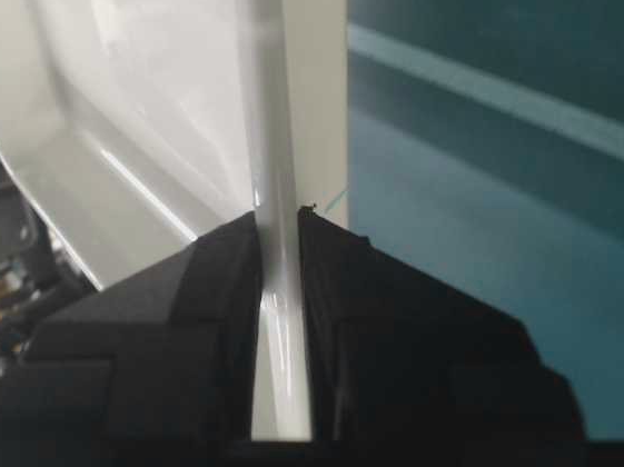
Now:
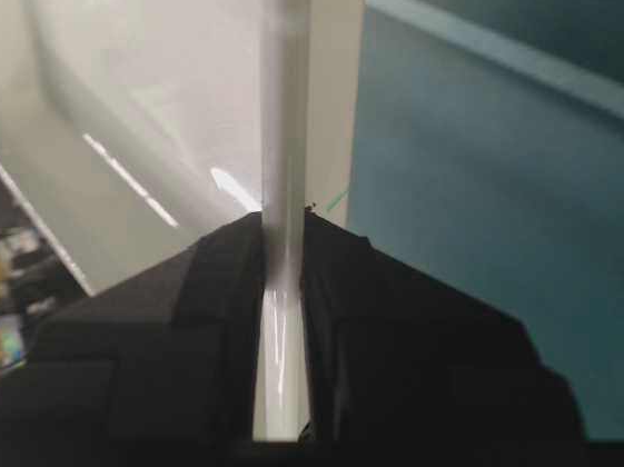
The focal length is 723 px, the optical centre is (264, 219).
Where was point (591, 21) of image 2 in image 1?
[516, 34]
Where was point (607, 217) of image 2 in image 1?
[555, 246]
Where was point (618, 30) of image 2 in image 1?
[545, 43]
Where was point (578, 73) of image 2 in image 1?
[510, 92]
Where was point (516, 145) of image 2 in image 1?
[455, 171]
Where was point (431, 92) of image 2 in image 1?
[365, 118]
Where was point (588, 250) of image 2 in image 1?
[540, 283]
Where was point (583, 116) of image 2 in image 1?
[519, 137]
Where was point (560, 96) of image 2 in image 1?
[493, 117]
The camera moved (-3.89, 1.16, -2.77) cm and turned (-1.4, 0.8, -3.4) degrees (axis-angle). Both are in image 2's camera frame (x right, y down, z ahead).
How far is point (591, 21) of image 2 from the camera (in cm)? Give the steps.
Same point in image 1: (516, 34)
Lens distortion: small
Without the rotation = (516, 34) rotated by (1.4, -0.8, 3.4) degrees = (517, 31)
Parallax in x = 517 - 591 = -74 px
Pixels from centre = 517 - 264 = 253 px
Depth = (focal length * move right - pixels from centre * move ahead) / parallax = (723 * (-3.89) - 253 * (-2.77)) / (-74) = (-2812.47 - (-700.81)) / (-74) = -2111.66 / (-74) = 28.5 cm
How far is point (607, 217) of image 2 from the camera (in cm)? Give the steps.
Same point in image 1: (555, 246)
Lens distortion: small
Without the rotation = (555, 246) rotated by (1.4, -0.8, 3.4) degrees = (542, 245)
Parallax in x = 542 - 607 = -65 px
Pixels from centre = 542 - 264 = 278 px
Depth = (focal length * move right - pixels from centre * move ahead) / parallax = (723 * (-3.89) - 278 * (-2.77)) / (-65) = (-2812.47 - (-770.06)) / (-65) = -2042.41 / (-65) = 31.4 cm
